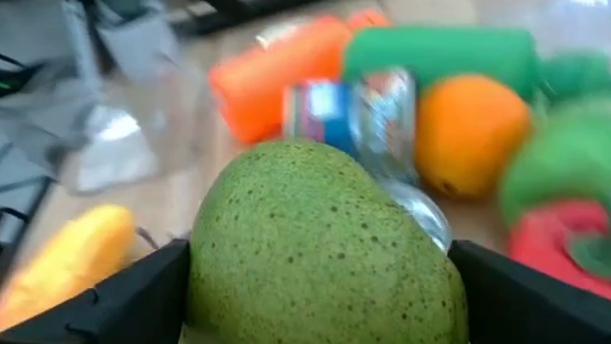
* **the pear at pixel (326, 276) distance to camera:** 78 mm
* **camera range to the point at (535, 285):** 77 mm
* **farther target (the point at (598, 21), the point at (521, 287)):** The point at (598, 21)
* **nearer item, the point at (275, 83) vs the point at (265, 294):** The point at (265, 294)
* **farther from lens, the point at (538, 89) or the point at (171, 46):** The point at (171, 46)
